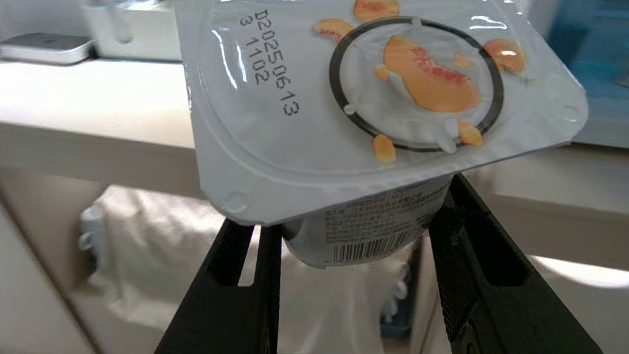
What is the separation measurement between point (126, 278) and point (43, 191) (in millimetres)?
265

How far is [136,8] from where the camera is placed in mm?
787

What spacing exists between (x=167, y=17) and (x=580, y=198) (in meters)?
0.757

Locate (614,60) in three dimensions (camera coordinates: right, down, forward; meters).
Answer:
(0.484, -0.187, 0.638)

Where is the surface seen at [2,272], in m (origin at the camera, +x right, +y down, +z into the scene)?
(-0.720, 0.219, 0.920)

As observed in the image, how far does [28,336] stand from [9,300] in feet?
0.610

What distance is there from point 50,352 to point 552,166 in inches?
53.55

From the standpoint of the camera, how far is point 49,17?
87.2 cm

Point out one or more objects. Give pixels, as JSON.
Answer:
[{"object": "yogurt cup", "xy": [374, 86]}]

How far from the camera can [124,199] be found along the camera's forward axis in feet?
3.145

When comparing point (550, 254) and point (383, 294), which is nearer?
point (550, 254)

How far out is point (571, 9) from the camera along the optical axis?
61.8 cm

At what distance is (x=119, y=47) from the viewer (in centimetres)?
83.0

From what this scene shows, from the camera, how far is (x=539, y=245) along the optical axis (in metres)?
0.523

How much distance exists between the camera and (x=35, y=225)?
2.748ft

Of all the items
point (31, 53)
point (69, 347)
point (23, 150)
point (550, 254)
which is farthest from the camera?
point (69, 347)

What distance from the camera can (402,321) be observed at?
0.848 metres

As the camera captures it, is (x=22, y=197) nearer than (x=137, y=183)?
No
